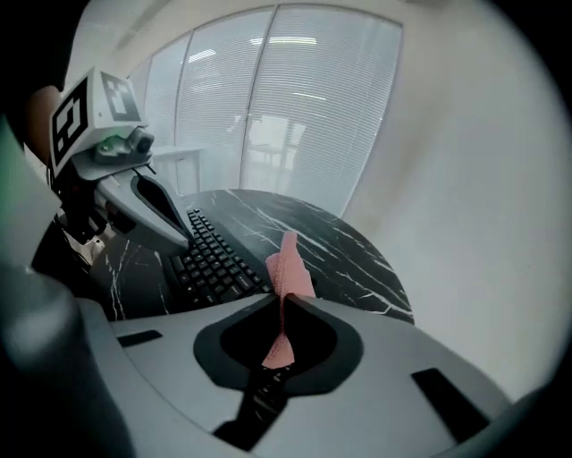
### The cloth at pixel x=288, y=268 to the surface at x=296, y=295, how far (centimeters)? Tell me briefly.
Around 2.4 cm, point to point.

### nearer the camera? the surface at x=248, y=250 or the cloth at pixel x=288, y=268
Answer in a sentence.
The closer one is the cloth at pixel x=288, y=268.

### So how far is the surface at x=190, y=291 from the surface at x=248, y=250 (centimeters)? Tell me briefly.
About 14.3 cm, straight-line.

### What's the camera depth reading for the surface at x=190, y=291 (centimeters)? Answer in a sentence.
The surface at x=190, y=291 sits about 17.1 cm away.

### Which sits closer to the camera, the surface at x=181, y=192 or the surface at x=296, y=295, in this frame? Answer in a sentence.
Pretty sure it's the surface at x=296, y=295.

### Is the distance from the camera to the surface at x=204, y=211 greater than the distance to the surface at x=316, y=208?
Nope

